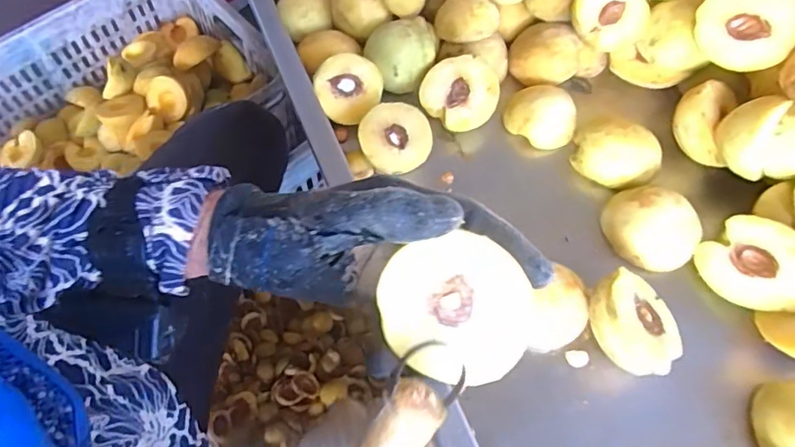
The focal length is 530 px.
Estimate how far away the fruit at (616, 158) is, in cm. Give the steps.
Opposite edges: (569, 157), (663, 157)
Real size ≈ 8.1 cm
Apparent size = 663 - 569 = 94 px
Distance from the camera = focal length · real size / apparent size = 530 · 8.1 / 94 = 45.7 cm
